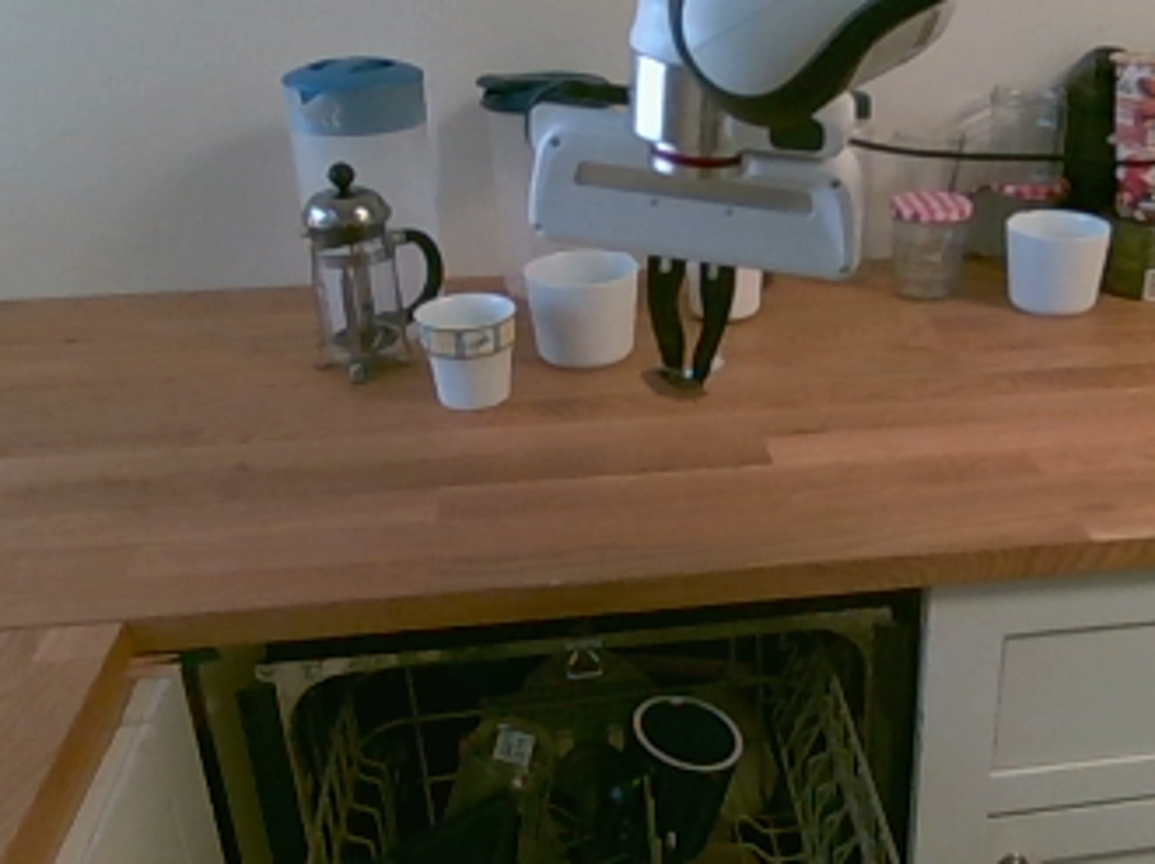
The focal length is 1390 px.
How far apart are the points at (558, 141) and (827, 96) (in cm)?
22.5
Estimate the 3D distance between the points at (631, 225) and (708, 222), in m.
0.047
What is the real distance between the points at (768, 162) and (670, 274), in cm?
10.3
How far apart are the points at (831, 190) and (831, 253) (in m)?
0.041
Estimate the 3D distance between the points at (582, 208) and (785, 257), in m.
0.124
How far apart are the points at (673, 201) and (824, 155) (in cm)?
9.8
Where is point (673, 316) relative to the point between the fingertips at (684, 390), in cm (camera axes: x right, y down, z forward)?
-0.4, -4.4, -3.8
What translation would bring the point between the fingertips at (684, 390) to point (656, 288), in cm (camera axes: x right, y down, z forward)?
-1.5, -6.1, -4.5
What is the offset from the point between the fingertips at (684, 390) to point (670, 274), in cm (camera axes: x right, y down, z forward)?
-0.6, -6.8, -5.1
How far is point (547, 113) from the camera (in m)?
0.812
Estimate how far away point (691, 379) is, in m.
0.875
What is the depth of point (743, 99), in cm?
63.9
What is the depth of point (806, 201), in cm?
79.8
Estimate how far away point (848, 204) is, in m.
0.786
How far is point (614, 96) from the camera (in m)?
0.799
